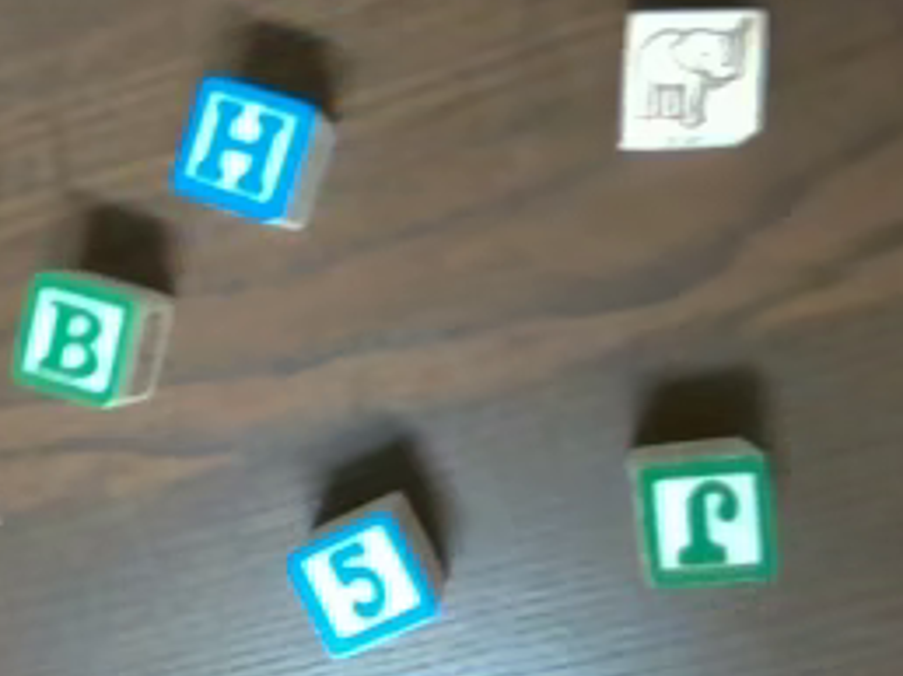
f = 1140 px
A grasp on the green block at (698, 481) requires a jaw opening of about 31 millimetres.
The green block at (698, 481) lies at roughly 270 millimetres from the camera.
